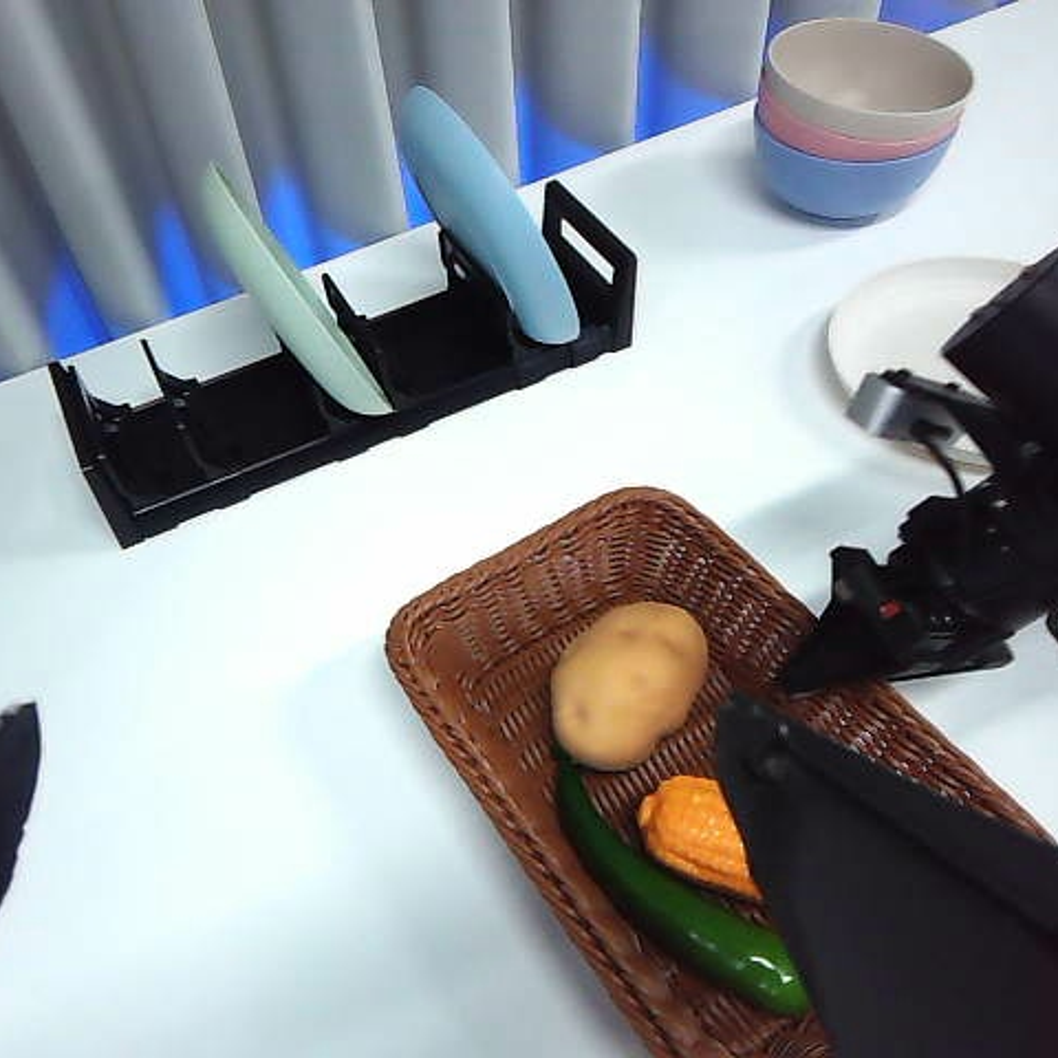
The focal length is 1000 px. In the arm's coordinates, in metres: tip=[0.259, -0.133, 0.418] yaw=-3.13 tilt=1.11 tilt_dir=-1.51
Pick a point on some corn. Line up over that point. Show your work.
Corn: at (697, 834)
Where the gripper would land: below the picture
Error right in the picture ≈ 0.107 m
Error up in the picture ≈ 0.143 m
Picture right, in the arm's axes = (cos(yaw), sin(yaw)) = (cos(-3.13), sin(-3.13)) = (-1.000, -0.012)
Picture up, in the arm's axes = (-sin(yaw), cos(yaw)) = (0.012, -1.000)
Move = error right · picture right + error up · picture up = 0.107 · (-1.000, -0.012) + 0.143 · (0.012, -1.000) = (-0.105, -0.144) m
New position = tip + move = (0.259, -0.133) + (-0.105, -0.144) = (0.154, -0.277) m
Length of the move = √((-0.105)² + (-0.144)²) = 0.178 m
Already lined up (within 0.02 m)? 0.178 ≥ 0.02, so no
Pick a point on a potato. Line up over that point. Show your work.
Potato: at (629, 682)
Where the gripper would land: below the picture
Error right in the picture ≈ 0.089 m
Error up in the picture ≈ 0.223 m
Picture right, in the arm's axes = (cos(yaw), sin(yaw)) = (cos(-3.13), sin(-3.13)) = (-1.000, -0.012)
Picture up, in the arm's axes = (-sin(yaw), cos(yaw)) = (0.012, -1.000)
Move = error right · picture right + error up · picture up = 0.089 · (-1.000, -0.012) + 0.223 · (0.012, -1.000) = (-0.086, -0.224) m
New position = tip + move = (0.259, -0.133) + (-0.086, -0.224) = (0.173, -0.357) m
Length of the move = √((-0.086)² + (-0.224)²) = 0.240 m
Already lined up (within 0.02 m)? 0.240 ≥ 0.02, so no
